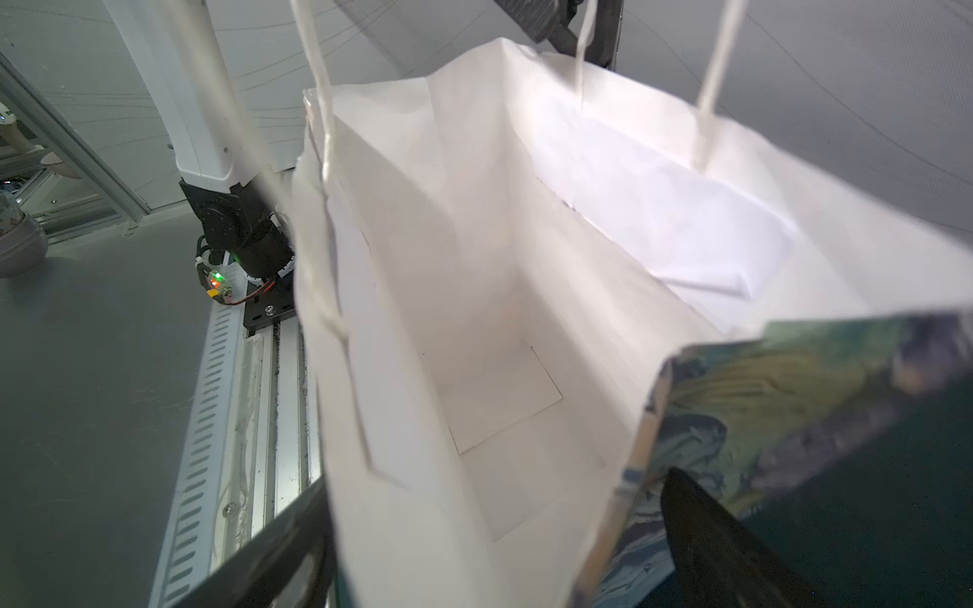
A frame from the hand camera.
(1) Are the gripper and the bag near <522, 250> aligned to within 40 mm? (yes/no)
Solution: yes
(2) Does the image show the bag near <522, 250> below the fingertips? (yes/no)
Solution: No.
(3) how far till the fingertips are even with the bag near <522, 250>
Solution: Still 19.6 cm.
